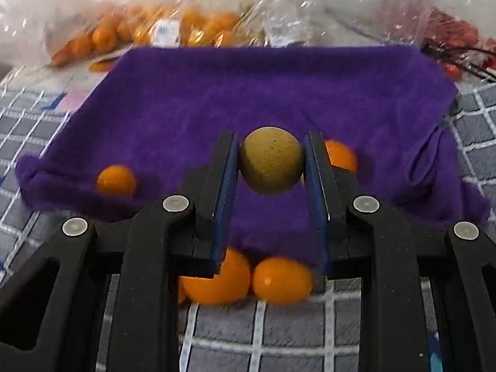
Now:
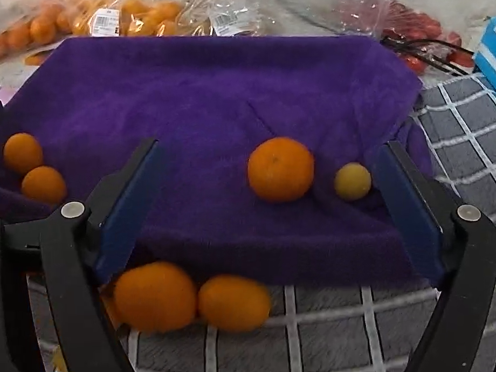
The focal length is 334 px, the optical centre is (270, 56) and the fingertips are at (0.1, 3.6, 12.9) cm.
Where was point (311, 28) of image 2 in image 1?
[358, 38]
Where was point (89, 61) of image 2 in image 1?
[153, 69]
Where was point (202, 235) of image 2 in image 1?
[260, 224]
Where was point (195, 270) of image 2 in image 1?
[252, 253]
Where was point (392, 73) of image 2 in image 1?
[431, 80]
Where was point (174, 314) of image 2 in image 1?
[230, 291]
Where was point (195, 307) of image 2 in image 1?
[249, 285]
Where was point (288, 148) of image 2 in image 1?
[335, 148]
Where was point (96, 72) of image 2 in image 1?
[160, 79]
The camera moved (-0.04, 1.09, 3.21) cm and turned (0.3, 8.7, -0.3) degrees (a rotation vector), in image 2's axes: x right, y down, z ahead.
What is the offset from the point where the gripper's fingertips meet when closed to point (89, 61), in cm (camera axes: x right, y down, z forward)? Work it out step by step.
In image 1: (153, 69)
Lens distortion: large, but it mostly cancels out here
With the camera's turn undone = (153, 69) rotated by (-0.3, -8.7, 0.3) degrees = (92, 71)
Parallax in y = 71 - 61 = 10 px
Pixels from centre = 71 - 56 = 15 px
Depth = (focal length · move down - pixels from centre · move ahead) / parallax = (334 · 1.09 - 15 · 3.21) / 10 = (364.06 - 48.15) / 10 = 315.91 / 10 = 31.6 cm
Right of the camera ≈ -19.1 cm
Down from the camera ≈ 0.5 cm
Offset = (right, down, depth) - fingertips = (-19.1, 0.5, 31.6) - (0.1, 3.6, 12.9) = (-19.2, -3.1, 18.7) cm
Is that point where the fingertips would close? no
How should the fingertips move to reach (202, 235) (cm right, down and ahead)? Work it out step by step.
In image 1: (260, 224)
Lens distortion: too large to triangulate
Estimated depth ≈ 14.6 cm
Right of the camera ≈ -3.4 cm
Down from the camera ≈ 8.9 cm
Offset = (right, down, depth) - fingertips = (-3.4, 8.9, 14.6) - (0.1, 3.6, 12.9) = (-3.5, 5.3, 1.7) cm
Is that point where the fingertips would close? no
